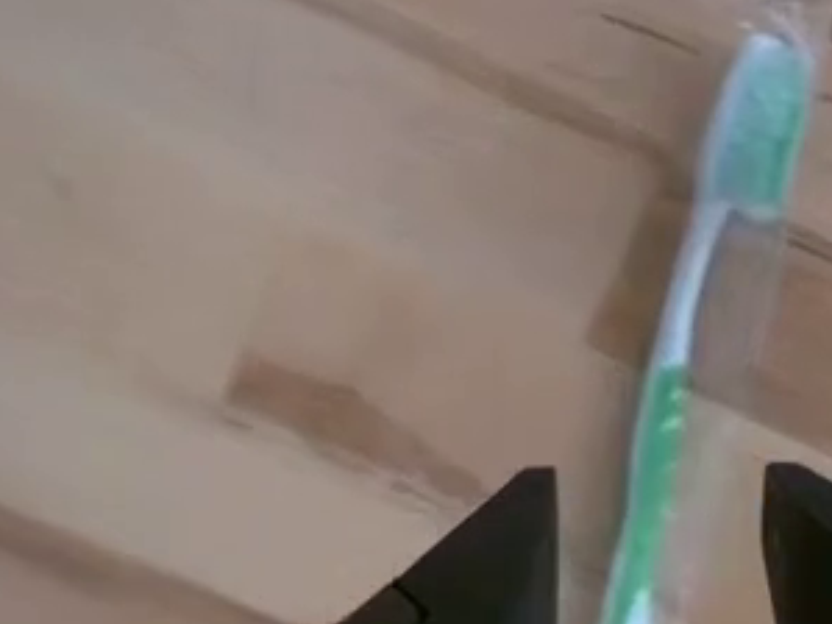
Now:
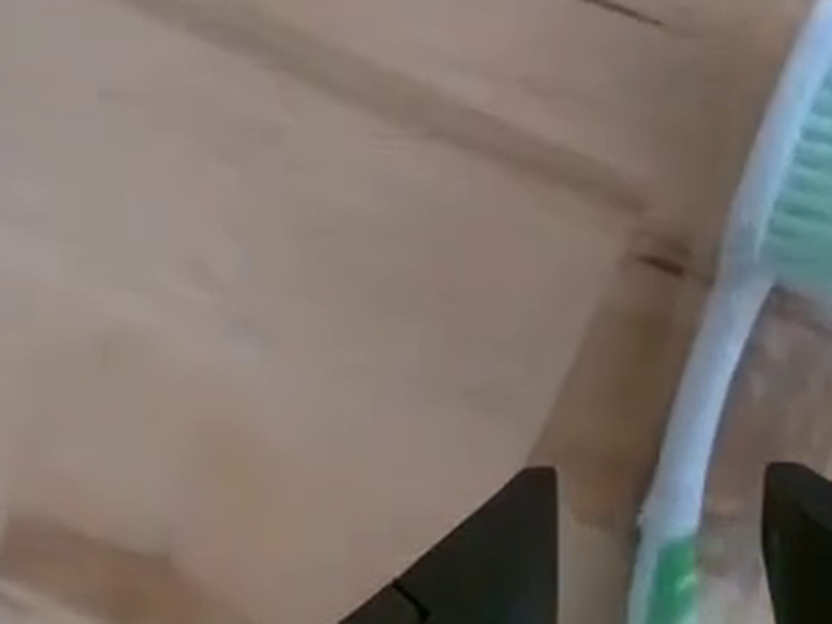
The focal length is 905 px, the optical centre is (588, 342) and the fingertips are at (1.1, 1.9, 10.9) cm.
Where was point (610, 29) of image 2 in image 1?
[652, 49]
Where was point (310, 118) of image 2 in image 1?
[462, 101]
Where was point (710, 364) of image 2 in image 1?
[692, 255]
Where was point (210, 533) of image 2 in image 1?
[383, 372]
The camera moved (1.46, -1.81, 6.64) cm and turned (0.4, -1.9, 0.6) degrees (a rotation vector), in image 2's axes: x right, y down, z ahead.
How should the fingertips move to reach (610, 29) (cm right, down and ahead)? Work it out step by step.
Match in image 1: (652, 49)
Lens distortion: small
Corrected for the turn = (652, 49) rotated by (-0.4, 1.9, -0.6) degrees = (679, 54)
Parallax in x = 679 − 610 = 69 px
Pixels from centre = 679 − 588 = 91 px
Depth = (focal length × move right − pixels from centre × move ahead) / parallax = (905 × 1.46 − 91 × 6.64) / 69 = (1321.3 − 604.24) / 69 = 717.06 / 69 = 10.4 cm
Right of the camera = (x − centre x) × depth / focal length = (610 − 588) × 10.4 / 905 = 0.3 cm
Down from the camera = (y − centre y) × depth / focal length = (29 − 342) × 10.4 / 905 = -3.6 cm
Offset = (right, down, depth) − fingertips = (0.3, -3.6, 10.4) − (1.1, 1.9, 10.9) = (-0.8, -5.5, -0.5) cm
Would closing now pinch that exact spot? no
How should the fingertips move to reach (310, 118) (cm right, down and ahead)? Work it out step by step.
Match in image 1: (462, 101)
Lens distortion: small
Corrected for the turn = (462, 101) rotated by (-0.4, 1.9, -0.6) degrees = (490, 110)
Parallax in x = 490 − 310 = 180 px
Pixels from centre = 490 − 588 = -98 px
Depth = (focal length × move right − pixels from centre × move ahead) / parallax = (905 × 1.46 − (-98) × 6.64) / 180 = (1321.3 − (-650.72)) / 180 = 1972.02 / 180 = 11.0 cm
Right of the camera = (x − centre x) × depth / focal length = (310 − 588) × 11.0 / 905 = -3.4 cm
Down from the camera = (y − centre y) × depth / focal length = (118 − 342) × 11.0 / 905 = -2.7 cm
Offset = (right, down, depth) − fingertips = (-3.4, -2.7, 11.0) − (1.1, 1.9, 10.9) = (-4.5, -4.6, 0.1) cm
Would closing now pinch that exact spot? no
